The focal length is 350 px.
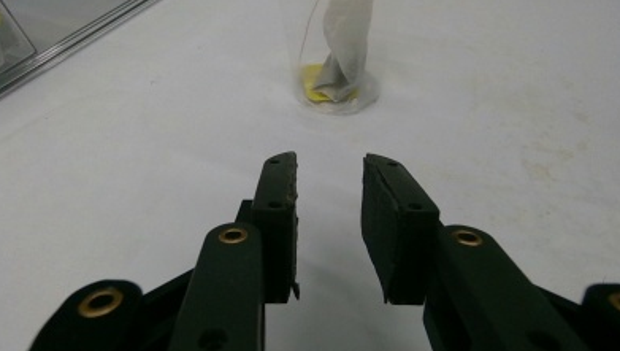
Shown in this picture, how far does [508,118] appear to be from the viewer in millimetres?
176

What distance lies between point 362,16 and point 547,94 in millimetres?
113

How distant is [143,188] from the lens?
0.500ft

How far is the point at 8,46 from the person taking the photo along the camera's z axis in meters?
0.20

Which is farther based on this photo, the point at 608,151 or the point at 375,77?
the point at 375,77

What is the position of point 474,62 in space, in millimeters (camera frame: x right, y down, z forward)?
(99, -68, 208)

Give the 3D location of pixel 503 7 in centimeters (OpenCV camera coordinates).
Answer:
(14.2, -12.4, 25.3)

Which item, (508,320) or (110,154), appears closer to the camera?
(508,320)

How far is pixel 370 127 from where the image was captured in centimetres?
17.4

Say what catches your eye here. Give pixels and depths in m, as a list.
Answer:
- cup [330, 45]: 0.160 m

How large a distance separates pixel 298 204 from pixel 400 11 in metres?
0.18

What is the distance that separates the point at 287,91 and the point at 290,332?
0.422 feet

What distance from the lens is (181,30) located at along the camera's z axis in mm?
243

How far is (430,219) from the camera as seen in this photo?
0.07 metres

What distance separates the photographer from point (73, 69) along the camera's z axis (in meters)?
0.22

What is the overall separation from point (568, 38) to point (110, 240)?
285 mm

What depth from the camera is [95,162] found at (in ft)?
0.54

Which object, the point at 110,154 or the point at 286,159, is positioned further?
the point at 110,154
